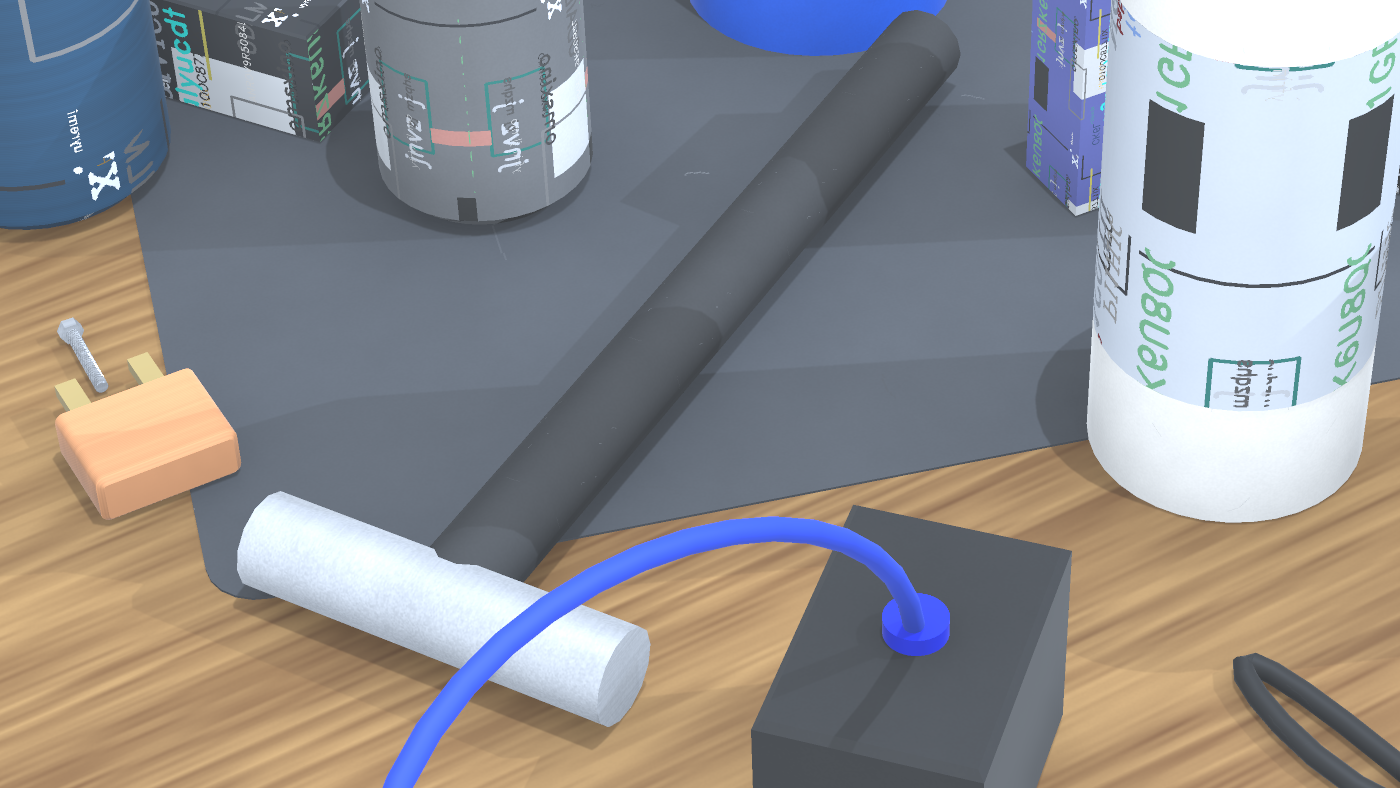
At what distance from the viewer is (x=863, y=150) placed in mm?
1005

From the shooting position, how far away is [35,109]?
0.984m

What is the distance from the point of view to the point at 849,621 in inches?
31.33

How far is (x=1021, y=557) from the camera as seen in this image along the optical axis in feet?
2.659

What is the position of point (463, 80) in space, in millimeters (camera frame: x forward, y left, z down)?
(971, 68, -91)

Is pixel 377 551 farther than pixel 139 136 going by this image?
No

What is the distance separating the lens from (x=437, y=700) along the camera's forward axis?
0.611 m

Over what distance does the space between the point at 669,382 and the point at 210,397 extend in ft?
0.420

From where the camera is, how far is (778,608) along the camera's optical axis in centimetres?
88.7

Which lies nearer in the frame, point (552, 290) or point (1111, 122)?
point (1111, 122)

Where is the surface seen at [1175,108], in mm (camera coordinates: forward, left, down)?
(826, -117, -70)

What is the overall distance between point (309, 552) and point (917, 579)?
0.550 feet

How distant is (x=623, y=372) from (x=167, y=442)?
126mm

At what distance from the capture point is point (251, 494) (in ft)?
3.038

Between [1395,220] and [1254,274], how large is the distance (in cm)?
16.8

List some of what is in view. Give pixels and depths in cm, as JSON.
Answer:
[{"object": "hammer", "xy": [598, 422], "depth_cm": 90.8}]

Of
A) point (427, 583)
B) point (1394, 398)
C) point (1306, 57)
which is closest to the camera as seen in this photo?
point (1306, 57)

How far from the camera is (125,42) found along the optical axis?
99.3 cm
